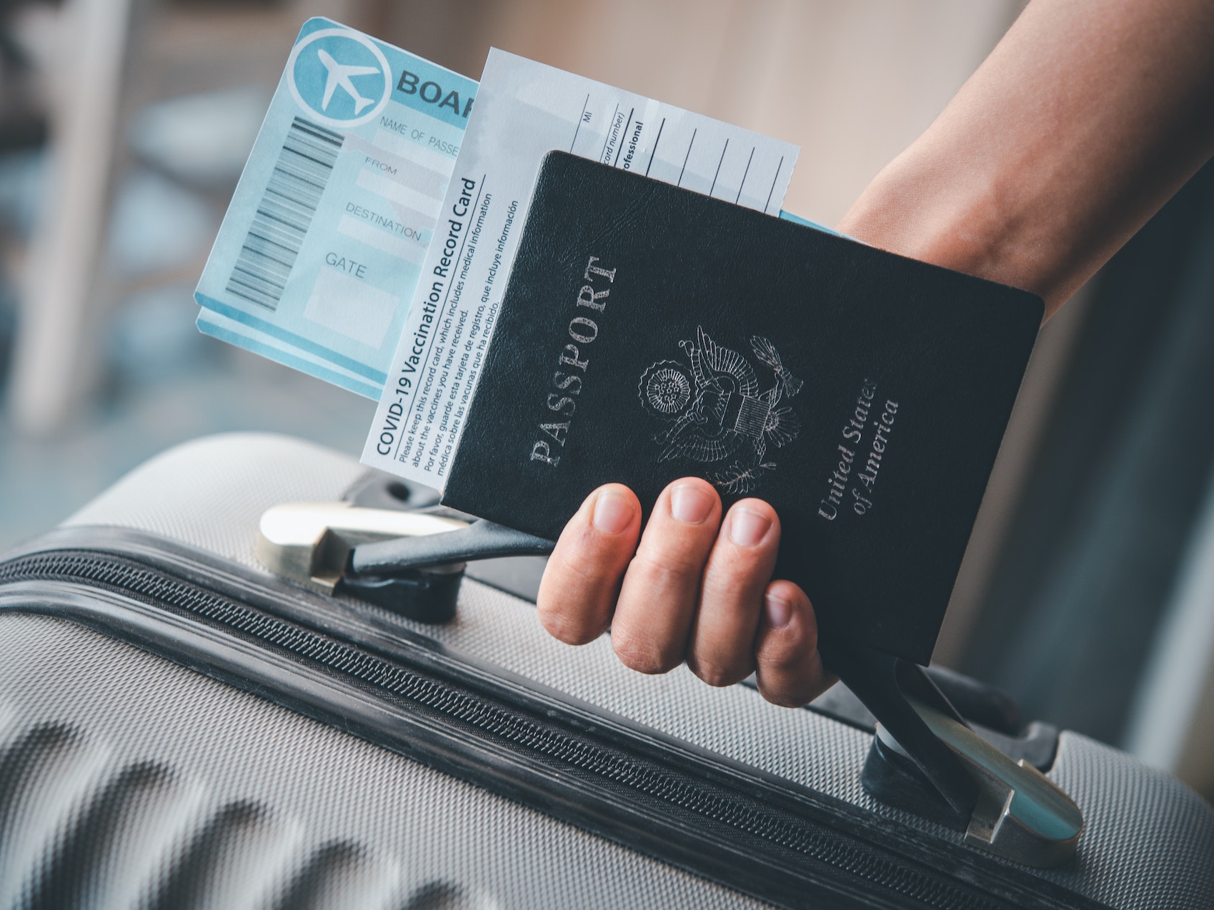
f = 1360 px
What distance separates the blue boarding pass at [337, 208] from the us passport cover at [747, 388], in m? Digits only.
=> 0.112
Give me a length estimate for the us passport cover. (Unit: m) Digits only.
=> 0.123
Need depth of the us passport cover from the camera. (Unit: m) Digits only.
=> 0.325
